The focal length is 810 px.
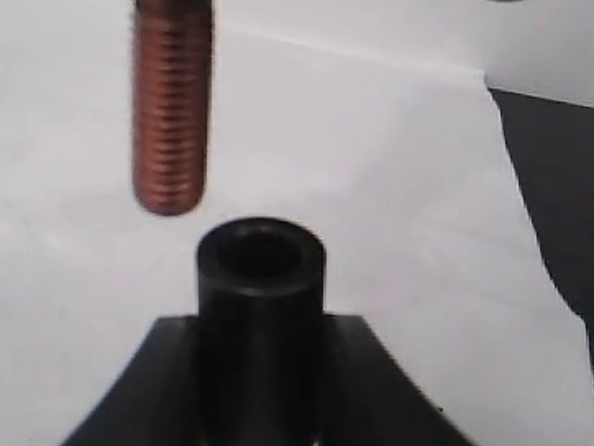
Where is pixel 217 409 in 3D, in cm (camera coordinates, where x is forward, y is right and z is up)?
(11.3, -1.1, -2.5)

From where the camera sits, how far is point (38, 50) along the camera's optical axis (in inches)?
21.86

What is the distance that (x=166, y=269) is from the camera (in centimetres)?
36.8

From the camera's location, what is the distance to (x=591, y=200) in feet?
1.697

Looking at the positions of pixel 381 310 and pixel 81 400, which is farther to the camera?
pixel 381 310

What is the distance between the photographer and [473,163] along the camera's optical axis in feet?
1.740

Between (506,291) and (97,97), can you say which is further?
(97,97)

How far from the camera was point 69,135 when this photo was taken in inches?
18.04

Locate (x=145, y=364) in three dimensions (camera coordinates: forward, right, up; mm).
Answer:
(99, -18, -17)

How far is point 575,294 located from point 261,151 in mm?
190

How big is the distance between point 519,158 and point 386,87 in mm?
120

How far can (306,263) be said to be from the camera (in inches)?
4.29

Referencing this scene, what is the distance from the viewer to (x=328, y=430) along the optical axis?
106 mm

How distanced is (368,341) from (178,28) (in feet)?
0.156

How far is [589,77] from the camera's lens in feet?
2.194

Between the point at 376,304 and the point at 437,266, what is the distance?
0.177ft

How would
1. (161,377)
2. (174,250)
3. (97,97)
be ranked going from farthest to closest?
(97,97)
(174,250)
(161,377)

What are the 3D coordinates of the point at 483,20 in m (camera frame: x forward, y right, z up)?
(0.655, 0.150, 0.164)

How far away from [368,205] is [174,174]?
0.362 metres

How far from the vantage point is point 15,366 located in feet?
0.984

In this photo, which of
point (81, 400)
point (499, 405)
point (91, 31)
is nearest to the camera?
point (81, 400)

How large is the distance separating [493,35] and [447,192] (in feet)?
0.755

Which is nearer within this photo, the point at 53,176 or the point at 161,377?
the point at 161,377
